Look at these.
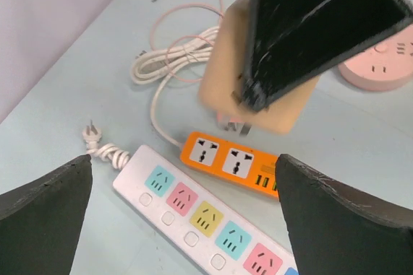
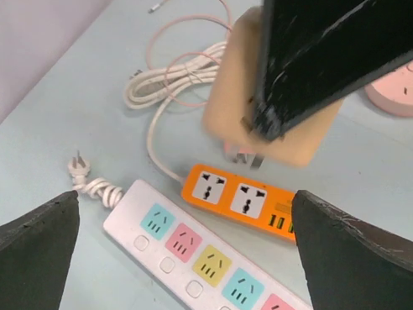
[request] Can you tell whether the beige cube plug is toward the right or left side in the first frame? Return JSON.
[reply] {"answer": "right"}
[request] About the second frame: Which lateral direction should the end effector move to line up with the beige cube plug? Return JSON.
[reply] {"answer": "right"}
